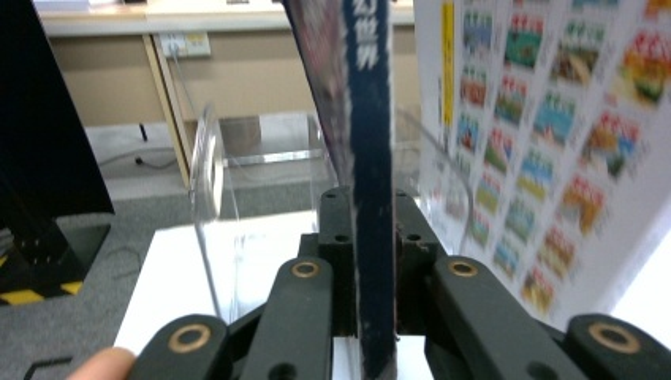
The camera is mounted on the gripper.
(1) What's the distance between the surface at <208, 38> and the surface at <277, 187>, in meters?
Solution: Around 0.7 meters
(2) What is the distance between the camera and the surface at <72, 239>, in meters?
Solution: Around 1.3 meters
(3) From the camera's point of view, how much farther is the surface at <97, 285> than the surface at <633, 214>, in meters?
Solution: Around 1.0 meters
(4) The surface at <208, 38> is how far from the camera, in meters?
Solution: Around 1.3 meters
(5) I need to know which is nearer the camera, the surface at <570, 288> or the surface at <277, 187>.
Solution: The surface at <570, 288>
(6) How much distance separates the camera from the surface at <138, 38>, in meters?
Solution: Around 1.2 meters
